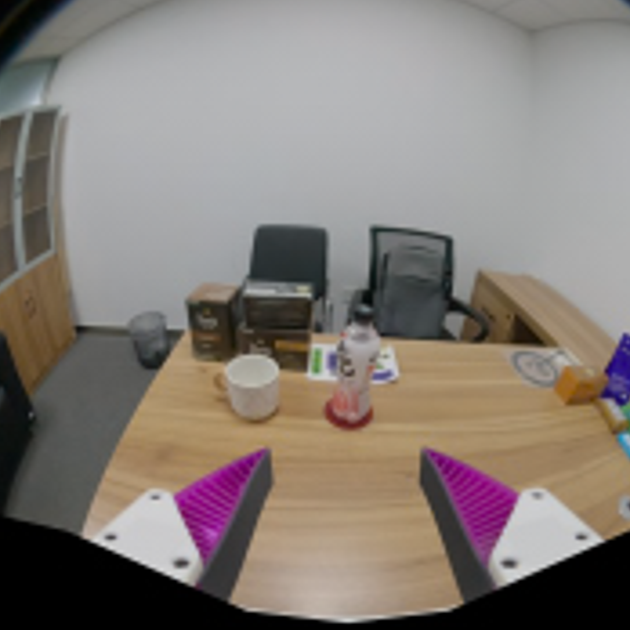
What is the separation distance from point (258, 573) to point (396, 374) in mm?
482

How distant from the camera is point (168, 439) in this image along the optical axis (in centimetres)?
47.1

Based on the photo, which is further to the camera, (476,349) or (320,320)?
(320,320)

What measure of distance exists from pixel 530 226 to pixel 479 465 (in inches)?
70.28

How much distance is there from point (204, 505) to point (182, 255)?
198.0 centimetres

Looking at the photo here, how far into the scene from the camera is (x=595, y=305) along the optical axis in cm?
105.0

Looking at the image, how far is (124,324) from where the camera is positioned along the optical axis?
2.072m

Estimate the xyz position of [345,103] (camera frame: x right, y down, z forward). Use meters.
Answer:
(0.134, -1.173, 1.452)

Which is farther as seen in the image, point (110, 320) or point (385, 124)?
point (110, 320)

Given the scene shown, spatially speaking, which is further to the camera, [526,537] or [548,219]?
[548,219]

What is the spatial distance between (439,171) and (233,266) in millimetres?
1352

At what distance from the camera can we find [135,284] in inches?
76.19

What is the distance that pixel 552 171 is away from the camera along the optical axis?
51.45 inches

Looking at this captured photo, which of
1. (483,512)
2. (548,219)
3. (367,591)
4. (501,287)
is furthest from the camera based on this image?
(548,219)

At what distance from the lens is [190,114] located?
1.459 m

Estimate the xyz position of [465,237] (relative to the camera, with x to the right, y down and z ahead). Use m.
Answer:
(0.918, -0.500, 1.771)

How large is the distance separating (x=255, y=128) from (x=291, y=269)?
851 mm

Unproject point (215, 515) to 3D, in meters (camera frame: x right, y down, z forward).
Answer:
(-0.039, 0.073, 0.095)

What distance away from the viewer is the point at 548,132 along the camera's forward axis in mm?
1246

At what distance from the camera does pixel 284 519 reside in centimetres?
36.4

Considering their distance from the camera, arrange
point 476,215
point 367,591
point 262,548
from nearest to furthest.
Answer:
point 367,591, point 262,548, point 476,215

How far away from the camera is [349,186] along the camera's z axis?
167.6 centimetres

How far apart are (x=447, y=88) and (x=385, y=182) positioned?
737 millimetres
